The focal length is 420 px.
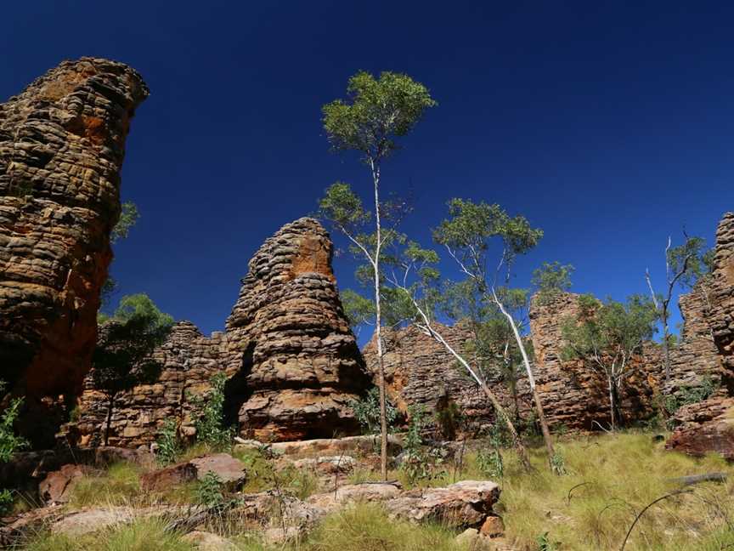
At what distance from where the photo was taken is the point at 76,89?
46.3 feet

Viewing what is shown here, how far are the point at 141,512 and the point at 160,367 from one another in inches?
533

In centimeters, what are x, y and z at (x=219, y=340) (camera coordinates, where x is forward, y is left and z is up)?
(2152, 755, -333)

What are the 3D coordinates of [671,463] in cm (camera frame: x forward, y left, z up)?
(1292, -936, -579)

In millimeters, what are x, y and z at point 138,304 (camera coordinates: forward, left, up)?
(40656, 22066, -2835)

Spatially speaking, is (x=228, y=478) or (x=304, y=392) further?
(x=304, y=392)

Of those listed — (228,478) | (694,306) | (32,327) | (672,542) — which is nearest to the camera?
(672,542)

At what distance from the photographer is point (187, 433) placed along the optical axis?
18703mm

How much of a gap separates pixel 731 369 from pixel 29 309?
20.4 metres

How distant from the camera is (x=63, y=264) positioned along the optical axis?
11469mm

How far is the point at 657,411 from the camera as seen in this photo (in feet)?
97.1

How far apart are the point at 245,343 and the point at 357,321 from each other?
18.9 meters

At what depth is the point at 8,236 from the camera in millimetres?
11039

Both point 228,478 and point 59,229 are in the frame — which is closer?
point 228,478

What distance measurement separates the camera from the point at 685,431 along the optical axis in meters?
14.0

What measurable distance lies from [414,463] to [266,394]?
6.58 metres

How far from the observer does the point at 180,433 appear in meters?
18.6

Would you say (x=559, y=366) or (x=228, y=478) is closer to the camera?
(x=228, y=478)

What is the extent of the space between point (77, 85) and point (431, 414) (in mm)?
25901

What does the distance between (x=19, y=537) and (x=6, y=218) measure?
924 centimetres

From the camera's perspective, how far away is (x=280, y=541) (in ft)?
17.9

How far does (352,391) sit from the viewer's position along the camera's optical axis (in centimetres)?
1617

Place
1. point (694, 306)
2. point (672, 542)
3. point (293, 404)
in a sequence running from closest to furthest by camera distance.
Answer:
point (672, 542)
point (293, 404)
point (694, 306)
